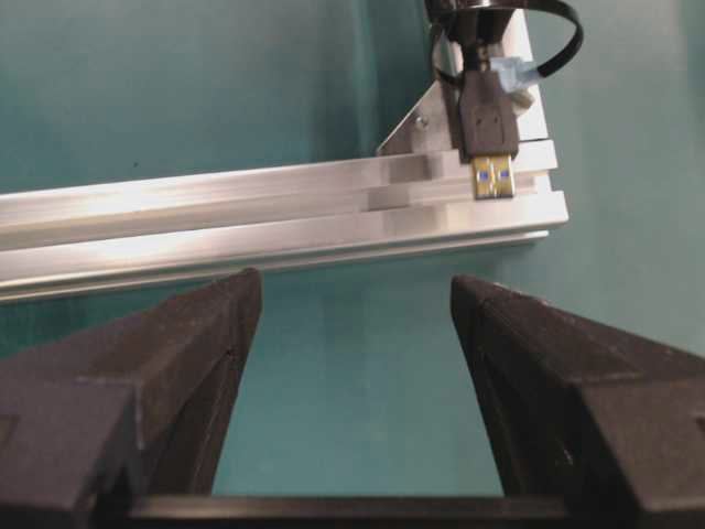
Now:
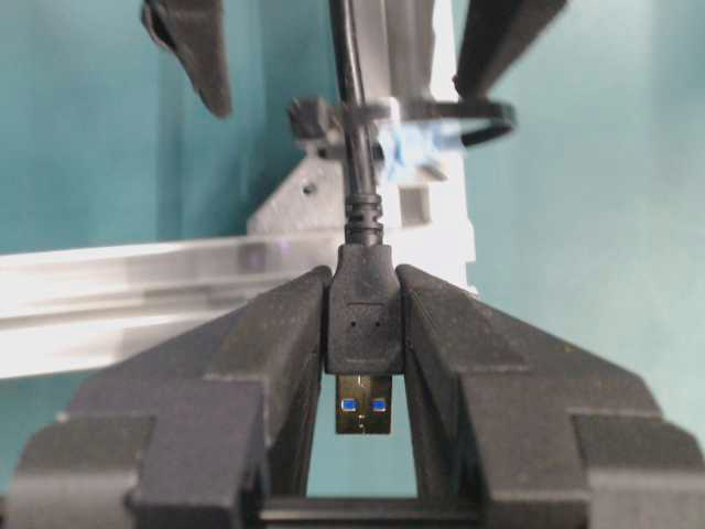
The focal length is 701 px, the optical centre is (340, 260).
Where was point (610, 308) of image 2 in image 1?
[675, 229]
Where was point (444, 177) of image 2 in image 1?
[528, 102]
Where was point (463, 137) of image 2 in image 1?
[539, 68]
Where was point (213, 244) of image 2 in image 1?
[352, 161]
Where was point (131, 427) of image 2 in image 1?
on the gripper
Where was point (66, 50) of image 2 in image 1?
[227, 47]
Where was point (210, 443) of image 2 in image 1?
on the gripper
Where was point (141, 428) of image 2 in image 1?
on the gripper
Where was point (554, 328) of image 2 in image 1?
[629, 247]
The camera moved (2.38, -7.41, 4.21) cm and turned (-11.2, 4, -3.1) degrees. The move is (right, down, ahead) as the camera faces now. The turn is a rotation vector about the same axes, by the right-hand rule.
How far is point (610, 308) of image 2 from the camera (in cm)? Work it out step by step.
Match in image 1: (675, 229)
Lens distortion: small
With the camera's turn undone = (675, 229) rotated by (11.2, -4, 3.1) degrees = (629, 109)
Shift in y = 109 - 308 = -199 px
Pixels from centre = 109 - 260 = -151 px
Depth = (focal length * move down - pixels from centre * move ahead) / shift = (701 * (-7.41) - (-151) * 4.21) / (-199) = (-5194.41 - (-635.71)) / (-199) = -4558.7 / (-199) = 22.9 cm
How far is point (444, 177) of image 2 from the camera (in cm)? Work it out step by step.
Match in image 1: (528, 102)
Lens distortion: small
With the camera's turn undone = (528, 102) rotated by (11.2, -4, 3.1) degrees = (499, -37)
Shift in y = -37 - 177 = -214 px
Pixels from centre = -37 - 260 = -297 px
Depth = (focal length * move down - pixels from centre * move ahead) / shift = (701 * (-7.41) - (-297) * 4.21) / (-214) = (-5194.41 - (-1250.37)) / (-214) = -3944.04 / (-214) = 18.4 cm
